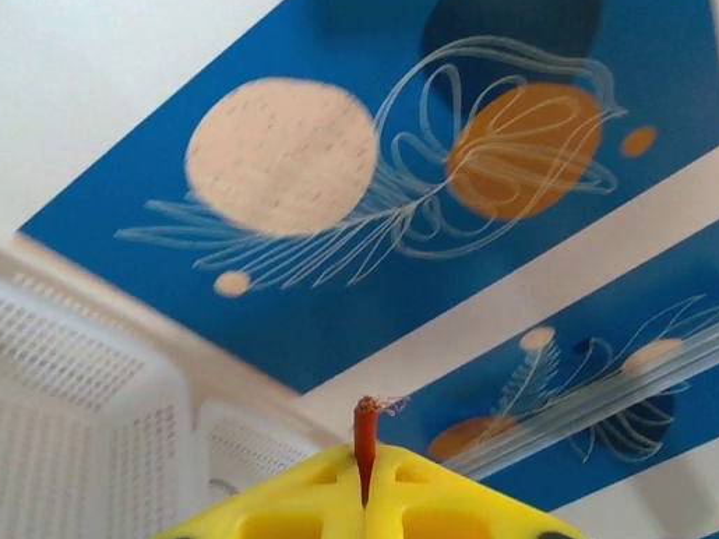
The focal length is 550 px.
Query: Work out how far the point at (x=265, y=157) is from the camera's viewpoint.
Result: Its depth is about 49.5 centimetres.
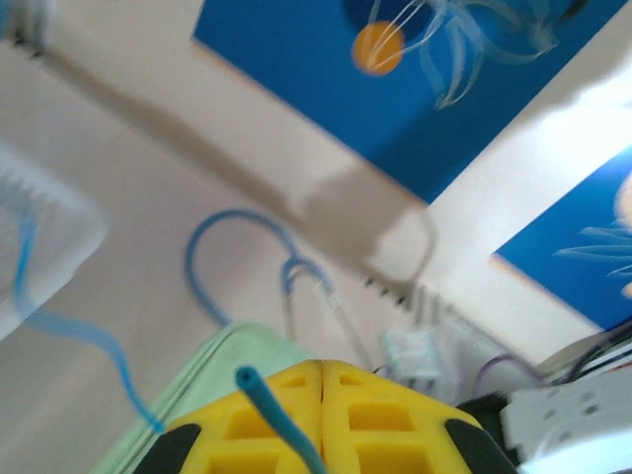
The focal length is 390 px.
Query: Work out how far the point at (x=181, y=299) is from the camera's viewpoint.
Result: Its depth is about 41.6 centimetres.
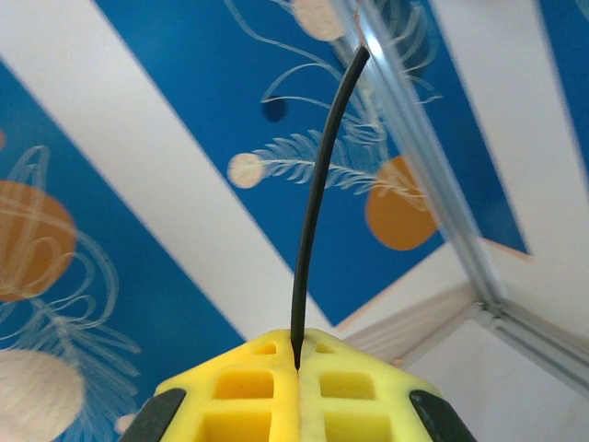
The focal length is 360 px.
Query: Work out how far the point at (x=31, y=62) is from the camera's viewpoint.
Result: Its depth is about 42.3 centimetres.
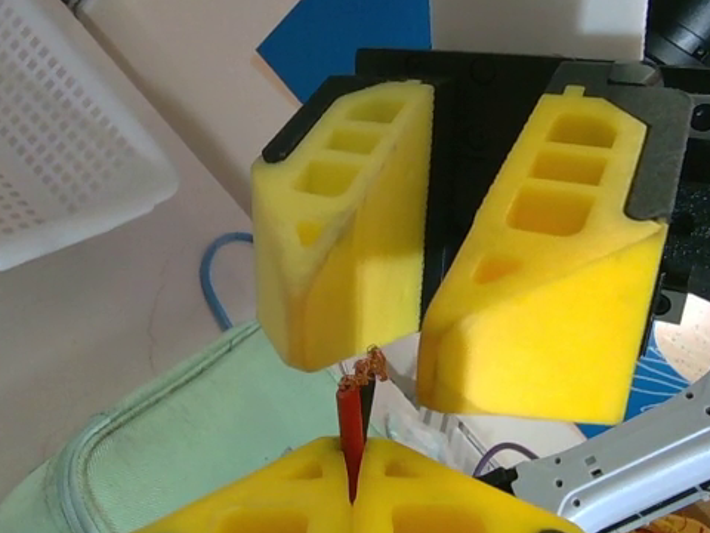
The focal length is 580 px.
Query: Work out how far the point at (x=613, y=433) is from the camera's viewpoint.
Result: Its depth is about 44.2 centimetres.
